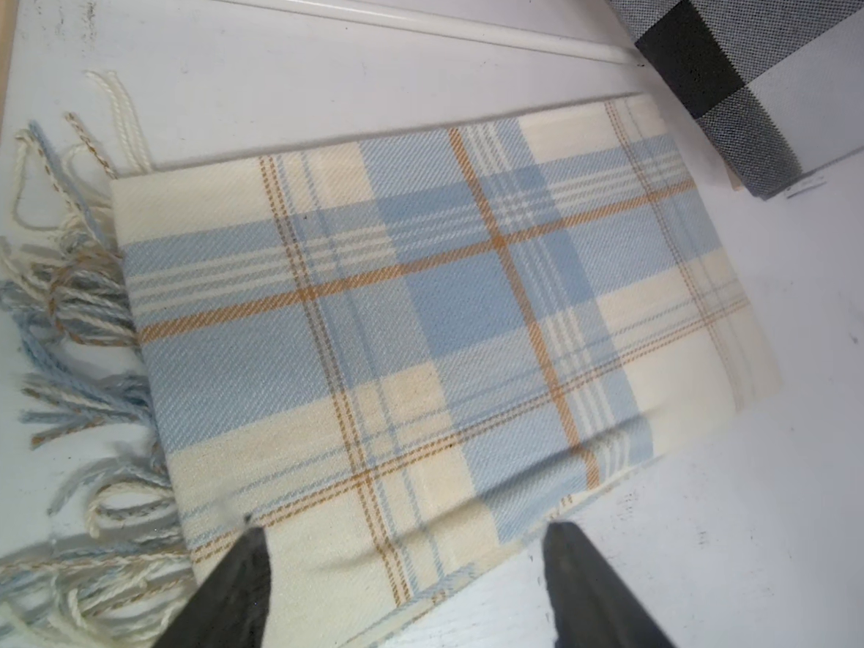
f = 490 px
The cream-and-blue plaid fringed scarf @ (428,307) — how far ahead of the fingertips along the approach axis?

20.1 centimeters

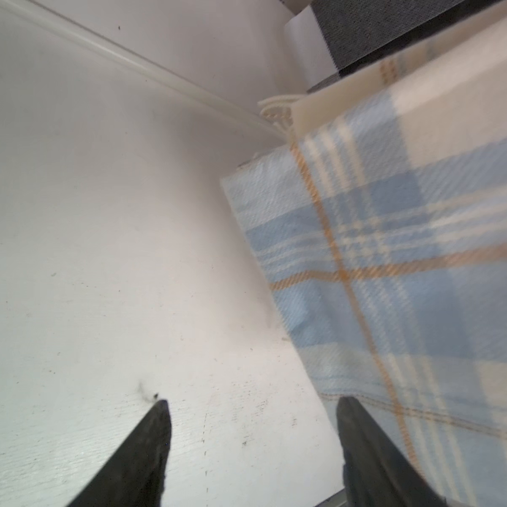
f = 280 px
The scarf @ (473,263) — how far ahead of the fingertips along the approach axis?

3.3 centimeters

